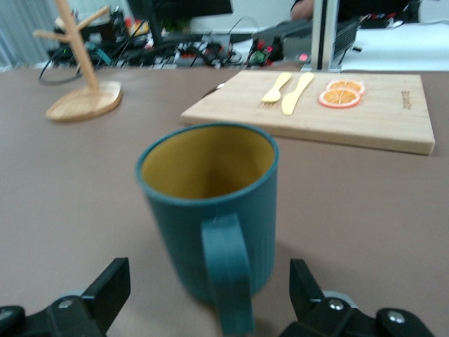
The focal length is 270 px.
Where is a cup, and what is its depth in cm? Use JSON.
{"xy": [208, 175], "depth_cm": 20.3}
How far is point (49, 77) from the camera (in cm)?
84.9
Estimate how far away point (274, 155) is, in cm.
15.2
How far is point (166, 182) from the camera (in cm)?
18.1
